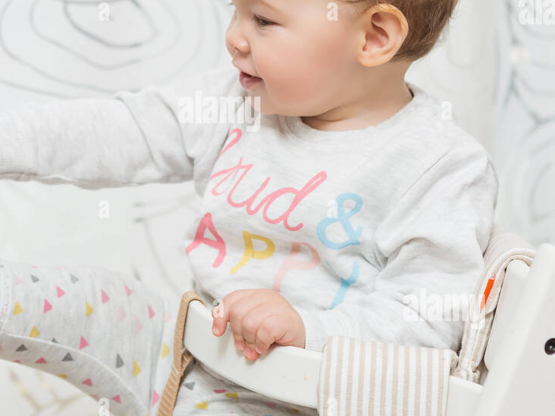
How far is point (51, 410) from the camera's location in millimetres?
1157

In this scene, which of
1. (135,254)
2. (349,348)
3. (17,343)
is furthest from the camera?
(135,254)

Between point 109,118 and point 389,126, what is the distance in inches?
9.4

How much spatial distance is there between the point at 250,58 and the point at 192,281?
22 centimetres

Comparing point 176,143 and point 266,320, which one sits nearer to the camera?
point 266,320

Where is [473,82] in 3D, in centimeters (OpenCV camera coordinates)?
(23, -15, 109)

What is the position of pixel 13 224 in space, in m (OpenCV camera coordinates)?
(-0.33, 0.02, 1.13)

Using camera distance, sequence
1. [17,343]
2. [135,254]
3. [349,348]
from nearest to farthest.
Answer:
1. [349,348]
2. [17,343]
3. [135,254]

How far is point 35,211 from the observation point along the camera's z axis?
1134mm

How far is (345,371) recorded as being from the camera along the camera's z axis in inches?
23.0

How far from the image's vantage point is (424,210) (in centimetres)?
69

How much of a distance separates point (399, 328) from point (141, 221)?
587 millimetres

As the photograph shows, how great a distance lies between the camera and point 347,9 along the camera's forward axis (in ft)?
2.32

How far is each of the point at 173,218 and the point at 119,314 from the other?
415 millimetres

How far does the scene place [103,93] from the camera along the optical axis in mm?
1098

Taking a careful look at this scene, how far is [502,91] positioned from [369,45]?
443mm

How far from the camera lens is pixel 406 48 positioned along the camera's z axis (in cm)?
75

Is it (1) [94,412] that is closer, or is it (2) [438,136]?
(2) [438,136]

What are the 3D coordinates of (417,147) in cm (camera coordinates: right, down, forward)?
(11, -5, 72)

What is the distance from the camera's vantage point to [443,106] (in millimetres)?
784

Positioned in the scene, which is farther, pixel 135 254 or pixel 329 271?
pixel 135 254

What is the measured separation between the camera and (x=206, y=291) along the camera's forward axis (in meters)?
0.77
